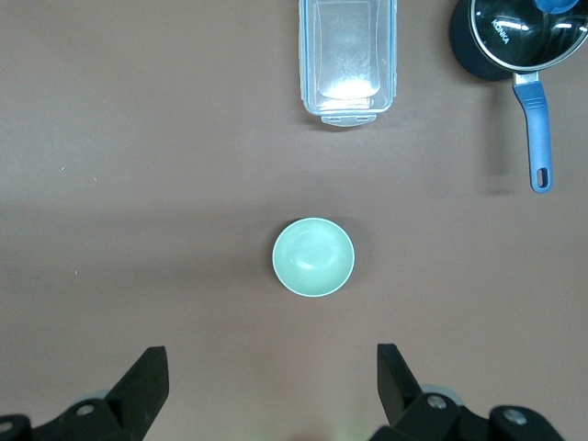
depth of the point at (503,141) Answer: About 59.6 cm.
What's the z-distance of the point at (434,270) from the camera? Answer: About 63.6 cm.
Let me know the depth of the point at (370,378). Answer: About 66.6 cm.
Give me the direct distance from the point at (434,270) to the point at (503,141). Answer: About 24.8 cm.
